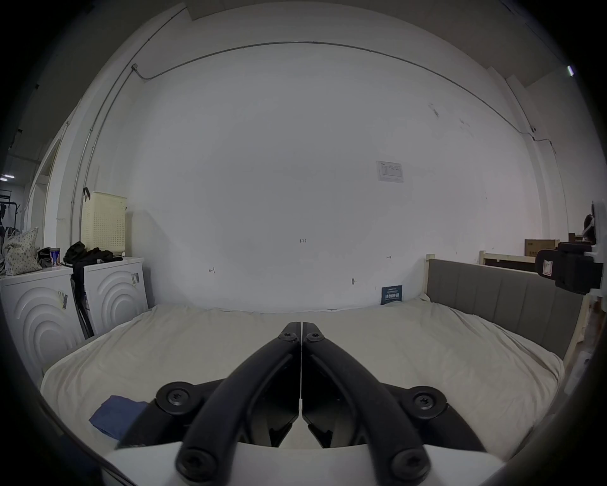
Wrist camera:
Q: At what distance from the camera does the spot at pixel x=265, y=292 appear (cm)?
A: 115.6 cm.
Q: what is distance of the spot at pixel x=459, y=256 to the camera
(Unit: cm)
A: 120.7 cm.
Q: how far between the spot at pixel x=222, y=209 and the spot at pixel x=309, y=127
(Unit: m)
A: 0.865 m.
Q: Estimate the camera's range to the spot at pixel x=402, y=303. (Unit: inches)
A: 42.4 in.
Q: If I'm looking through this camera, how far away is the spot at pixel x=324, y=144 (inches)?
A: 45.5 in.
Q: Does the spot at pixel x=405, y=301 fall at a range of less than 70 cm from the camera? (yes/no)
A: No.
